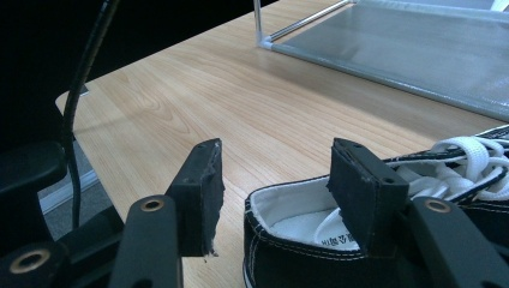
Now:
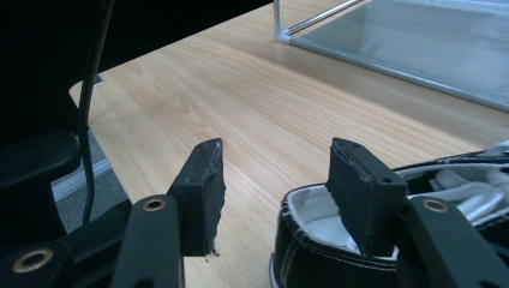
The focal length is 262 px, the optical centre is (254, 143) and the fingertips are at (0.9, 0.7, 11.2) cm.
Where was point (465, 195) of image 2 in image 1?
[417, 189]
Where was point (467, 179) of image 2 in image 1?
[420, 174]
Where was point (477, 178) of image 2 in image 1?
[428, 173]
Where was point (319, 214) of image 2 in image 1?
[290, 212]
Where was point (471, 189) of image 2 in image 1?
[421, 183]
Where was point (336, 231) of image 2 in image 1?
[307, 228]
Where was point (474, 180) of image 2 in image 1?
[425, 175]
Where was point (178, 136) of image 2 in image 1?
[162, 142]
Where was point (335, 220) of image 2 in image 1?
[306, 217]
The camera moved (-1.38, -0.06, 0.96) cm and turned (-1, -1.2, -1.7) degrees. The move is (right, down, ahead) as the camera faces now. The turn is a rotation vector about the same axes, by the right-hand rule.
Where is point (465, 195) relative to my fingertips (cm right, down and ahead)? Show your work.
In image 1: (417, 189)
Lens distortion: small
With the camera's turn undone = (417, 189) rotated by (1, 1.2, 1.7) degrees = (423, 190)
Shift in x = 423 - 465 = -42 px
Pixels from centre = 423 - 254 = 169 px
Depth = (focal length * move right - pixels from centre * move ahead) / shift = (262 * (-1.38) - 169 * 0.96) / (-42) = (-361.56 - 162.24) / (-42) = -523.8 / (-42) = 12.5 cm
Right of the camera = (x - centre x) * depth / focal length = (465 - 254) * 12.5 / 262 = 10.1 cm
Down from the camera = (y - centre y) * depth / focal length = (195 - 143) * 12.5 / 262 = 2.5 cm
Offset = (right, down, depth) - fingertips = (10.1, 2.5, 12.5) - (0.9, 0.7, 11.2) = (9.2, 1.8, 1.3) cm
Between the fingers? no
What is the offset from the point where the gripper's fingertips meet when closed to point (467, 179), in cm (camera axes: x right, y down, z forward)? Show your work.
In image 1: (420, 174)
Lens distortion: small
With the camera's turn undone = (420, 174) rotated by (1, 1.2, 1.7) degrees = (426, 175)
Shift in x = 426 - 467 = -41 px
Pixels from centre = 426 - 254 = 172 px
Depth = (focal length * move right - pixels from centre * move ahead) / shift = (262 * (-1.38) - 172 * 0.96) / (-41) = (-361.56 - 165.12) / (-41) = -526.68 / (-41) = 12.8 cm
Right of the camera = (x - centre x) * depth / focal length = (467 - 254) * 12.8 / 262 = 10.4 cm
Down from the camera = (y - centre y) * depth / focal length = (179 - 143) * 12.8 / 262 = 1.8 cm
Offset = (right, down, depth) - fingertips = (10.4, 1.8, 12.8) - (0.9, 0.7, 11.2) = (9.5, 1.1, 1.6) cm
Between the fingers? no
